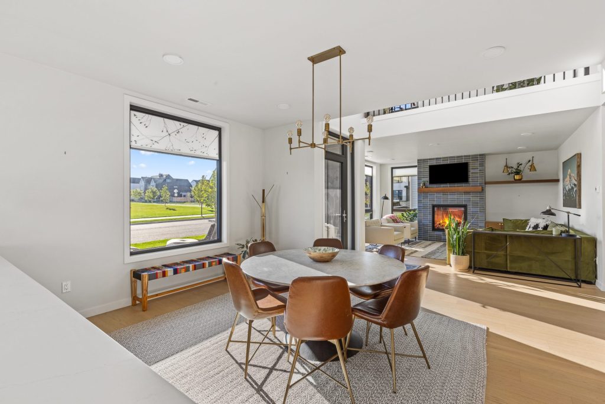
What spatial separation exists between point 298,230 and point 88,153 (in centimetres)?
305

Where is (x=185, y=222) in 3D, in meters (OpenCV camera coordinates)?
(-1.74, 0.30, 4.35)

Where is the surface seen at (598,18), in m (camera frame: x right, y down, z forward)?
(2.24, -1.38, 2.21)

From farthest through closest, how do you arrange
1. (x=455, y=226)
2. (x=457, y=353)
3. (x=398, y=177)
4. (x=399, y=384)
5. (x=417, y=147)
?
(x=398, y=177)
(x=417, y=147)
(x=455, y=226)
(x=457, y=353)
(x=399, y=384)

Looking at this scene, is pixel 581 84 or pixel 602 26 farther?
pixel 581 84

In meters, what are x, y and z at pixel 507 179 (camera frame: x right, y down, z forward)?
(5.55, -0.61, 7.93)

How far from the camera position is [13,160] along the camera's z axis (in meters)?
2.73

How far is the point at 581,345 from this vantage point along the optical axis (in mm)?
2615

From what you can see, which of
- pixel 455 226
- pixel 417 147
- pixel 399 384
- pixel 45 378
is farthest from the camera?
pixel 417 147

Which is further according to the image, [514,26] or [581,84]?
[581,84]

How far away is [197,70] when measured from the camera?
3027 millimetres

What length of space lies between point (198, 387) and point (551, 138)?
7.45 meters

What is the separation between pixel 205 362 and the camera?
7.63 feet

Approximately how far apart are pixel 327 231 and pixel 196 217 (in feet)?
7.24

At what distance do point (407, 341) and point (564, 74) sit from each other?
4.68m

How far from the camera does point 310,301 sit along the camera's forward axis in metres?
1.79

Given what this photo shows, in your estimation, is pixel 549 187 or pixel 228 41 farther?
pixel 549 187

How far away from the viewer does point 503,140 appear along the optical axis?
6.19m

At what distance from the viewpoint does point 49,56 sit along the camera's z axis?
2732 mm

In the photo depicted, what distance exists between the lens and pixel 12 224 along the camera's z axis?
2.73 m

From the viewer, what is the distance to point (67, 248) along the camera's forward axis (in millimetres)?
3070

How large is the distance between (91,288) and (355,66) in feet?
12.2

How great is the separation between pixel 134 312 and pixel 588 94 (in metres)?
6.42
